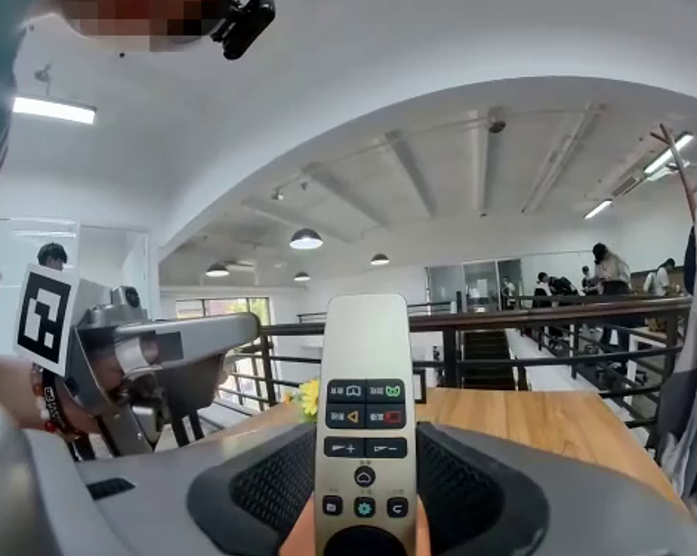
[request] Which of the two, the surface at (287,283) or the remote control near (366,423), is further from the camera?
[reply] The surface at (287,283) is farther.
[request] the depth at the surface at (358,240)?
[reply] Its depth is about 6.803m.
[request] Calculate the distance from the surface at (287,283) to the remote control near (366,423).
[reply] They're about 7.105m apart.
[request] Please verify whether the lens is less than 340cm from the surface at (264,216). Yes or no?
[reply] No.
